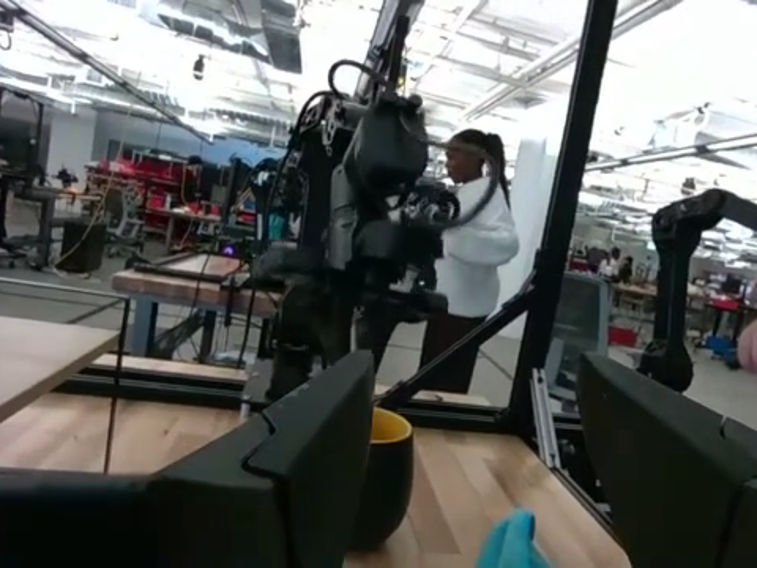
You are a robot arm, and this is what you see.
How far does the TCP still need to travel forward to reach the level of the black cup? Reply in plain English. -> Around 251 mm forward.
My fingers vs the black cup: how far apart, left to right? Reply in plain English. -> Roughly 53 mm left.
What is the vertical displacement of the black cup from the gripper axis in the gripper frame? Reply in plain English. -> You need 246 mm down.
